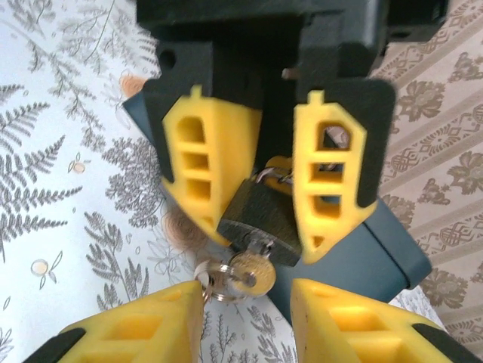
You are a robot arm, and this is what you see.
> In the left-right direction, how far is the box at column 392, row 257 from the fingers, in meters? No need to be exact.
right: 0.07 m
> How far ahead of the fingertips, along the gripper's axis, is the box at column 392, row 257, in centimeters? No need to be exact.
approximately 5 cm
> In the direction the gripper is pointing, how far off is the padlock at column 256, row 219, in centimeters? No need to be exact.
approximately 2 cm
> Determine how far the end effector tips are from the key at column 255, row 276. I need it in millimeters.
approximately 8 mm
